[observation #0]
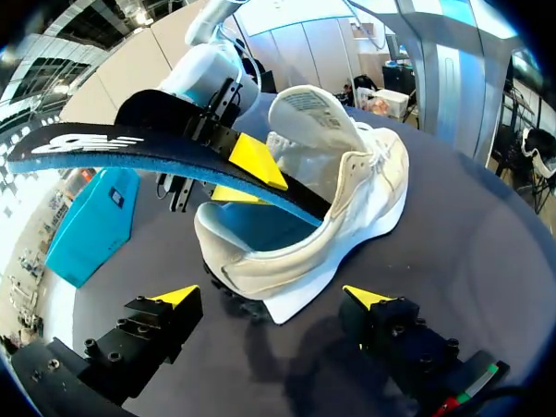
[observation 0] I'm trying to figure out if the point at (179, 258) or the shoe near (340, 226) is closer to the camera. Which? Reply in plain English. The shoe near (340, 226) is nearer.
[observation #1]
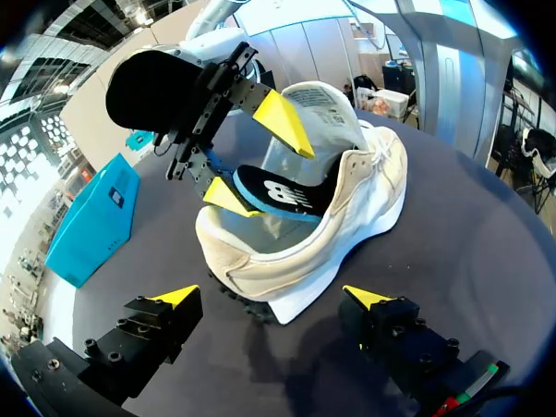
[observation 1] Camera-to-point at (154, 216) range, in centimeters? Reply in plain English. 37.4 cm or so.
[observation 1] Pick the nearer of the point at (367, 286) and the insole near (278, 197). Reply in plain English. I'd say the insole near (278, 197).
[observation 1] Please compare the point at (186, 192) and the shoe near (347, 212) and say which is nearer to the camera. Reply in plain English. the shoe near (347, 212)
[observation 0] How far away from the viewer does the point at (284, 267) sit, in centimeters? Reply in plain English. Roughly 12.7 cm from the viewpoint.
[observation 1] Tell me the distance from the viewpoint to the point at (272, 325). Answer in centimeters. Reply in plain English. The camera is 16.9 cm from the point at (272, 325).
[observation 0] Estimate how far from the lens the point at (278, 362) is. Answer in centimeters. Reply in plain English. It's about 14.1 cm away.
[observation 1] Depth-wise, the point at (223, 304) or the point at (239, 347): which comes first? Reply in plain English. I'd say the point at (239, 347).
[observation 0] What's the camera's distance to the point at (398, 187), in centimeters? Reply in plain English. 18.2 cm, roughly.
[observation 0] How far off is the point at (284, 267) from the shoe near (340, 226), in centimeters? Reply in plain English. Somewhere around 5.0 cm.
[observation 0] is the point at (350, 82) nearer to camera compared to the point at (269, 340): No
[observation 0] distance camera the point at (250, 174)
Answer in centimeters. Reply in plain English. I'd say 11.2 cm.
